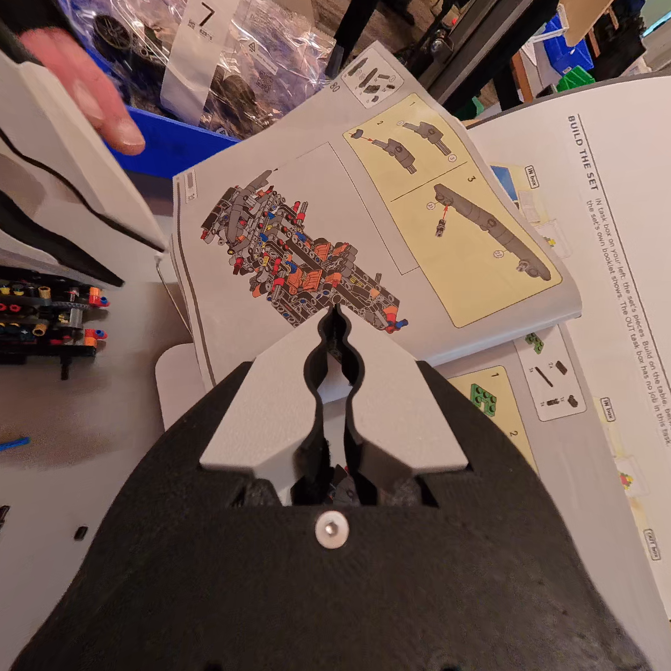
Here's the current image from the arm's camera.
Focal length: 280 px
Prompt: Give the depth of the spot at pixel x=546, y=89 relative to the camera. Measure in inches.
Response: 45.6

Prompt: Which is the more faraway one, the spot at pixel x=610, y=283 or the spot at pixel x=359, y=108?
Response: spot at pixel x=359, y=108

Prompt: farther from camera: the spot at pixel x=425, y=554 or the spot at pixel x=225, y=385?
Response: spot at pixel x=225, y=385

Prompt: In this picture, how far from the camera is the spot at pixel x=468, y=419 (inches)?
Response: 3.0

